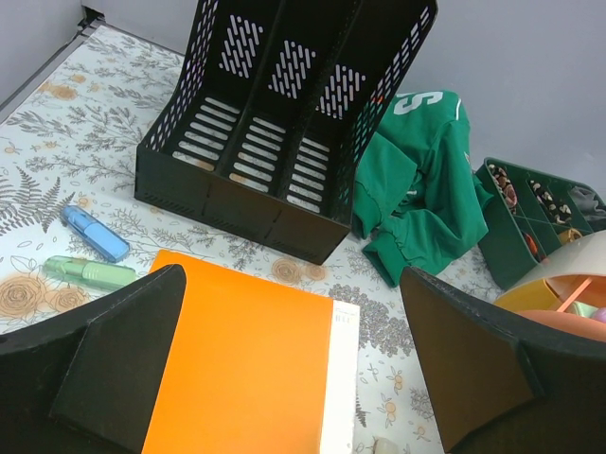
What would the camera-frame (x right, y up, z backward) coordinates of the folder be, in centimeters, if you shifted the origin to the gripper's fingertips? -3.4, -12.5, -23.3
